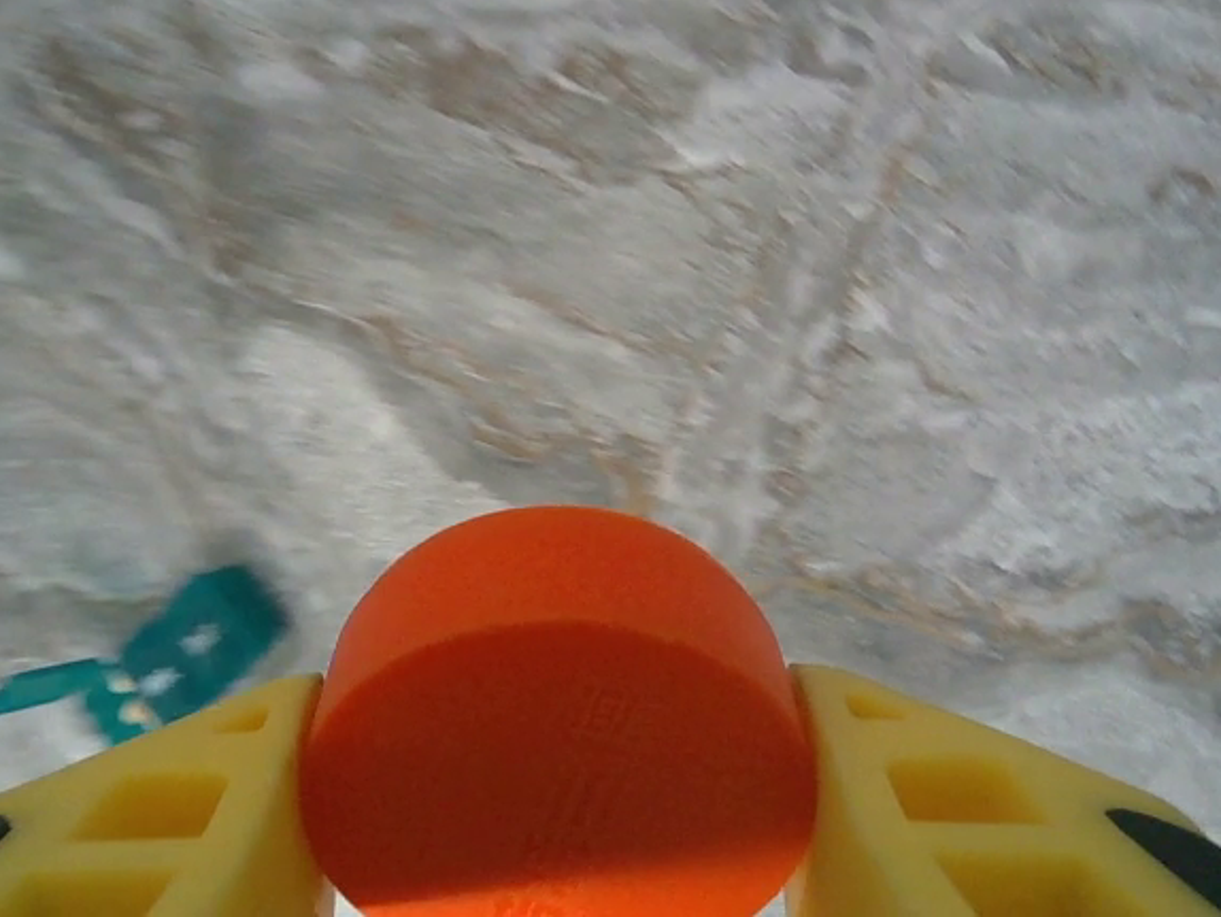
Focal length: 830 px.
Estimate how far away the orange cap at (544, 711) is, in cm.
7.8
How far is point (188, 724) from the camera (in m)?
0.081
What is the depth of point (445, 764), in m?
0.078
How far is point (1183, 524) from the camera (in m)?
0.233
